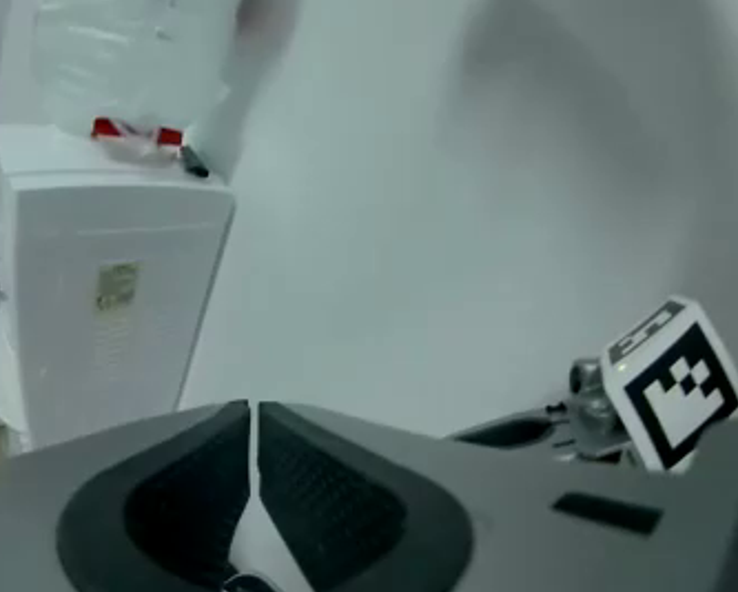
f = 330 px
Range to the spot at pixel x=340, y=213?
36.9 centimeters
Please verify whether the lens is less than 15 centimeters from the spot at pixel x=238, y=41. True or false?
False
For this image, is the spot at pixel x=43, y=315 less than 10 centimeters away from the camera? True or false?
False
